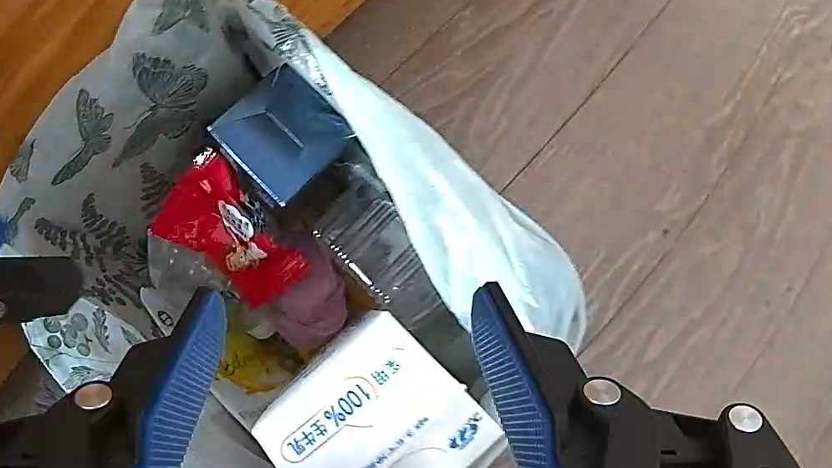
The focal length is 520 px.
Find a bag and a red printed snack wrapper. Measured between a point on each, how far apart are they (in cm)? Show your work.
Bag: pixel (82, 190), depth ≈ 28.2 cm
Red printed snack wrapper: pixel (207, 213), depth ≈ 30.7 cm
Offset across the image ≈ 7.6 cm
Depth offset = 30.7 − 28.2 = 2.5 cm
Total distance = √(offset across the image² + depth offset²) = √(7.6² + 2.5²) = 8.0 cm
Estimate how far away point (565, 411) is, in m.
0.071
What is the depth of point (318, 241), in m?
0.305
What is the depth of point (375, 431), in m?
0.167
